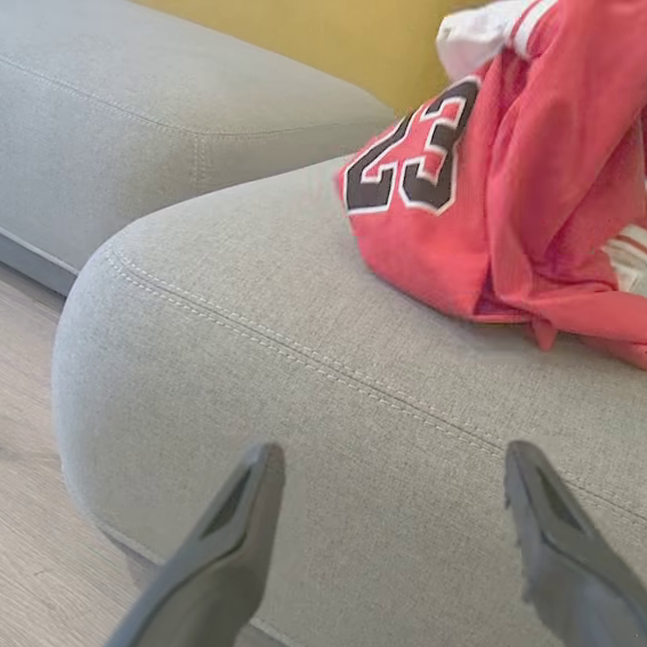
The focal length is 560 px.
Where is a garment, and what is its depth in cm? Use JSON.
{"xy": [495, 188], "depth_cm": 28.3}
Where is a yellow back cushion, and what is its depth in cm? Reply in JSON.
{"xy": [358, 37], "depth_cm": 97.1}
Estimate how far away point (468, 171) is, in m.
0.304
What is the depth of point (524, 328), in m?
0.346
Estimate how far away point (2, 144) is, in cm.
66.8
